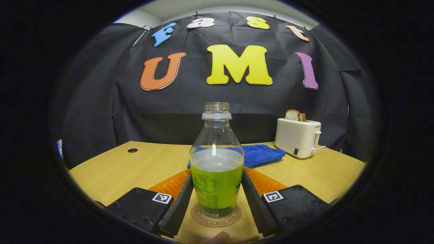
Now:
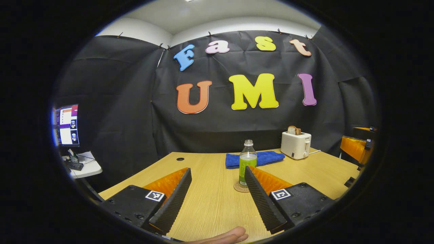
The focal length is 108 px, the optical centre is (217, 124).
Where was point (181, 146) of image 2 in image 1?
[143, 134]
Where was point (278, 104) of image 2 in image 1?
[272, 81]
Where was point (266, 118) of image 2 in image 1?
[255, 98]
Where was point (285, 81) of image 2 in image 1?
[280, 57]
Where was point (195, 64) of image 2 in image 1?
[171, 38]
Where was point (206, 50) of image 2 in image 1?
[188, 25]
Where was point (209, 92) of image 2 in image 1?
[179, 64]
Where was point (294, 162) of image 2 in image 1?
[298, 162]
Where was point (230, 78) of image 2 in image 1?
[208, 48]
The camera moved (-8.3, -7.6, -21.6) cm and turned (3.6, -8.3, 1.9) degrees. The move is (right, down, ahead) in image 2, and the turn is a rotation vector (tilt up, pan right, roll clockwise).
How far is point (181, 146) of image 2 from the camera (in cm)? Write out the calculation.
Match in image 1: (143, 134)
Lens distortion: too large to triangulate
Depth ≈ 80.1 cm
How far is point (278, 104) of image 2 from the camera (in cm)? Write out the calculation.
Match in image 1: (272, 81)
Lens distortion: too large to triangulate
Depth ≈ 64.8 cm
